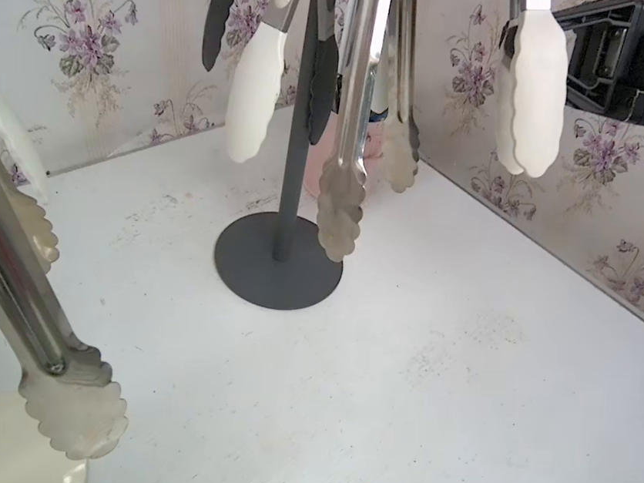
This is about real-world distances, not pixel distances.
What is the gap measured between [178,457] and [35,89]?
1.334 ft

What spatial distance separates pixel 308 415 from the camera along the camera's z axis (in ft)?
1.47

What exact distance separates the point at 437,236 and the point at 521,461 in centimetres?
28.0

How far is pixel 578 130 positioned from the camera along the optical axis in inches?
26.95

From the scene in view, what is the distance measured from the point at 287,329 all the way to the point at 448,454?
0.18m

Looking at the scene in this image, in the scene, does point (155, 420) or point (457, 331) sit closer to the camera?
point (155, 420)

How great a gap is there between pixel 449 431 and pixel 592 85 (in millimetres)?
291

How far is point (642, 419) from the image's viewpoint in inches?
19.84

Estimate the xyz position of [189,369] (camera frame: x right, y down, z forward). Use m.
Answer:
(-0.114, 0.106, 0.458)

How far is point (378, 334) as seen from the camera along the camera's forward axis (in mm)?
523

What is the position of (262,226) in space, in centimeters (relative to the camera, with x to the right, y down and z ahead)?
(-6.7, -1.5, 60.0)

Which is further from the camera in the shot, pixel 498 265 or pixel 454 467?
pixel 498 265

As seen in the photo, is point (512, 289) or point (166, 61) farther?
point (166, 61)

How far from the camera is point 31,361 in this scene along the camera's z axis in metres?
0.23

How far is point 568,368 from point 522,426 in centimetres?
10.1

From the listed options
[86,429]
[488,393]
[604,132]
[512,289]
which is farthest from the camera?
[604,132]

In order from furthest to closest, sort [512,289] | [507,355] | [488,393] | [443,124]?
[443,124], [512,289], [507,355], [488,393]

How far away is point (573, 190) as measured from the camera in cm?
71.6

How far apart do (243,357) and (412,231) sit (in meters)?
0.28

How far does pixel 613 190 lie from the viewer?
26.64 inches

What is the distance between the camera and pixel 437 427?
457 mm

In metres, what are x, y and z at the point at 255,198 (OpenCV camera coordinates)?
(-0.080, -0.048, 0.642)

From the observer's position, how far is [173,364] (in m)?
0.46
